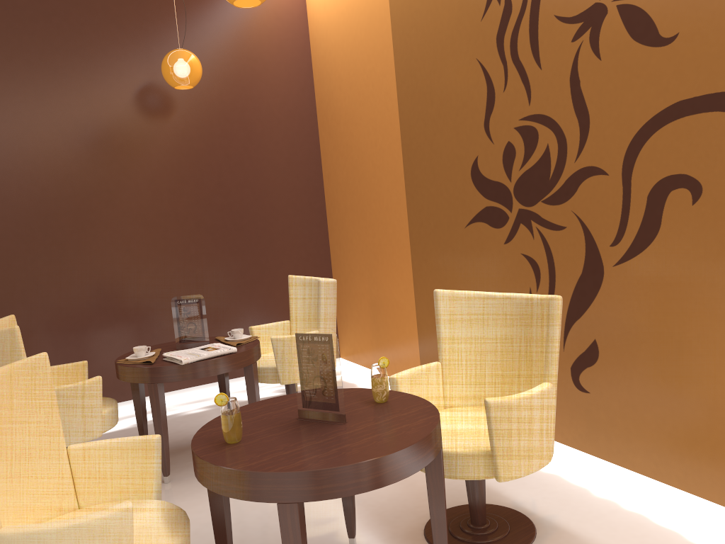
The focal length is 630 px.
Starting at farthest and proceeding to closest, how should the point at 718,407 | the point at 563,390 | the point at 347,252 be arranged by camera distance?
1. the point at 347,252
2. the point at 563,390
3. the point at 718,407

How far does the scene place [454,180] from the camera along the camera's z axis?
3952 millimetres

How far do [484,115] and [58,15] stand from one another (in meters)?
3.41

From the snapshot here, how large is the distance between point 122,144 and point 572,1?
3.61 metres

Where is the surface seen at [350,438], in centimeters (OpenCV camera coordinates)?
(-4, 54, 203)

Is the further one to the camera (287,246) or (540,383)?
(287,246)

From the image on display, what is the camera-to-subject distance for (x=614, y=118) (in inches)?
110

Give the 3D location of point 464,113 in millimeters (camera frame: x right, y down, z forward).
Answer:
(612, -953, 3783)

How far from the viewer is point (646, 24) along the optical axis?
8.49 ft

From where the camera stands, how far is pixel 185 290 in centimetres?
533

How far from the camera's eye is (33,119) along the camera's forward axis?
4712 millimetres

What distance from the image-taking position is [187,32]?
5.28 metres

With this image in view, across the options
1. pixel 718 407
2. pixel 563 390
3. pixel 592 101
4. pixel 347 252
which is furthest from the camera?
pixel 347 252

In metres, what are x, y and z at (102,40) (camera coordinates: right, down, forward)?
(-2.06, -1.83, 4.96)

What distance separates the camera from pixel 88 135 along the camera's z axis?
4.92 metres

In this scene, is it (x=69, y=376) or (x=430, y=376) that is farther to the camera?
(x=69, y=376)

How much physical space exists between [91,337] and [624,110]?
4.15 meters

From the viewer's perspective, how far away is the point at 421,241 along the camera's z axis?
4401 millimetres

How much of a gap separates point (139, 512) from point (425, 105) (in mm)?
3022

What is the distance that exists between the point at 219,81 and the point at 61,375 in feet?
9.31

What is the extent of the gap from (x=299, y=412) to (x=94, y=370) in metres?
3.29

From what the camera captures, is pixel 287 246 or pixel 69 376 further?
pixel 287 246

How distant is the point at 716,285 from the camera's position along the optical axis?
2.45 meters
